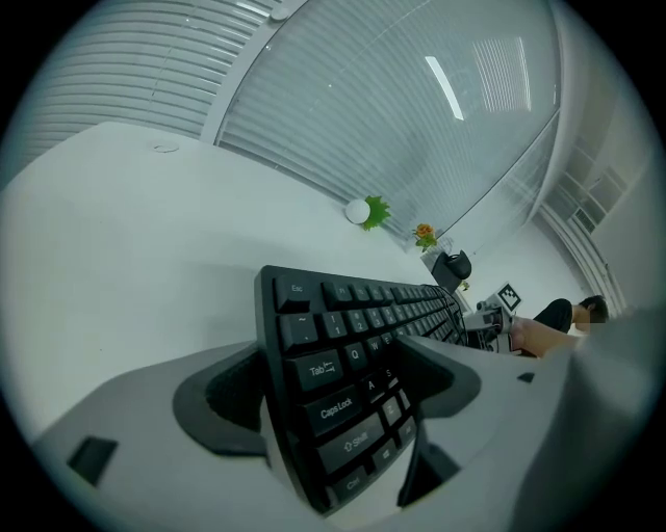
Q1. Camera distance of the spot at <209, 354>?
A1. 6.3 cm

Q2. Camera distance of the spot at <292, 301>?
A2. 9.1 cm

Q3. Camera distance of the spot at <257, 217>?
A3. 19.8 cm

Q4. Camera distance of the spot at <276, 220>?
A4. 22.2 cm

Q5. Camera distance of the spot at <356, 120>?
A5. 29.3 cm

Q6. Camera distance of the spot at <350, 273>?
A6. 26.9 cm

